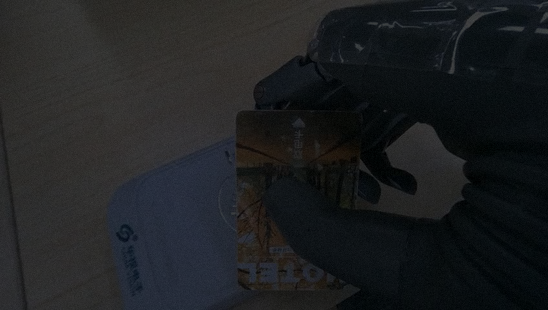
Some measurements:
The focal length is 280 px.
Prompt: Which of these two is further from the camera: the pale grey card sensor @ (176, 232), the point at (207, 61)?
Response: point at (207, 61)

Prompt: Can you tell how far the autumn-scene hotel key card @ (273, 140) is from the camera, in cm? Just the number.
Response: 11.7

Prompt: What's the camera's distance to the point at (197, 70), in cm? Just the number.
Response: 22.3

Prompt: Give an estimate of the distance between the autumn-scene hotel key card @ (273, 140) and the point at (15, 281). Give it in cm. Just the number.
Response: 17.1

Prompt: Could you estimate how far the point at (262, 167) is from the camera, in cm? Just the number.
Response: 11.8

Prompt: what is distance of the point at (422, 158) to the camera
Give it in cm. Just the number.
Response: 17.4

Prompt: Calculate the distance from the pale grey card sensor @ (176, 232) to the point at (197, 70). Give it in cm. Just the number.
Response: 13.7

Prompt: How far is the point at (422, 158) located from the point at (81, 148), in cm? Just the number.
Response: 23.1

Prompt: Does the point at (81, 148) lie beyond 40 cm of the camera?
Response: no

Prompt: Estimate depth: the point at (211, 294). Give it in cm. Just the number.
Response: 12.7

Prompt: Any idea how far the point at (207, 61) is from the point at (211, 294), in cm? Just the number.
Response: 17.2

